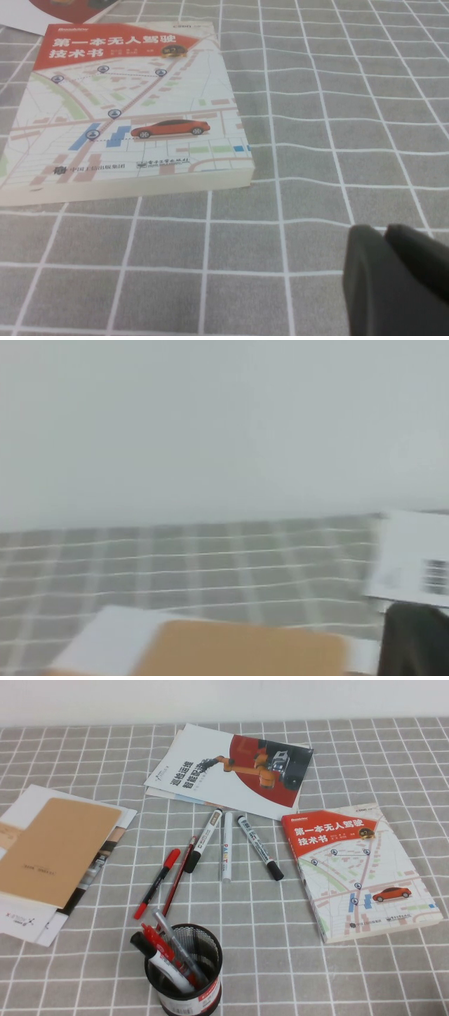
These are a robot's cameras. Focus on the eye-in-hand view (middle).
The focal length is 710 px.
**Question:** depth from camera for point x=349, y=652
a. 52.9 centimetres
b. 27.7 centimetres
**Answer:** a. 52.9 centimetres

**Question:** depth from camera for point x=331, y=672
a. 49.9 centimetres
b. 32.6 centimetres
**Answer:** a. 49.9 centimetres

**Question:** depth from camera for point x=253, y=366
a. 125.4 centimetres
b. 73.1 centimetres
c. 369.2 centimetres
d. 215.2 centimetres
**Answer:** b. 73.1 centimetres

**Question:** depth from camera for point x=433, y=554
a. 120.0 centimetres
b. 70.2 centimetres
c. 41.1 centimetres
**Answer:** b. 70.2 centimetres

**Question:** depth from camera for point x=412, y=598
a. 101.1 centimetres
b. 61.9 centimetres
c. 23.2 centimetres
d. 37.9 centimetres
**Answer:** b. 61.9 centimetres

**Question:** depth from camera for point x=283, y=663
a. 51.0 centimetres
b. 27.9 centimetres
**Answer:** a. 51.0 centimetres

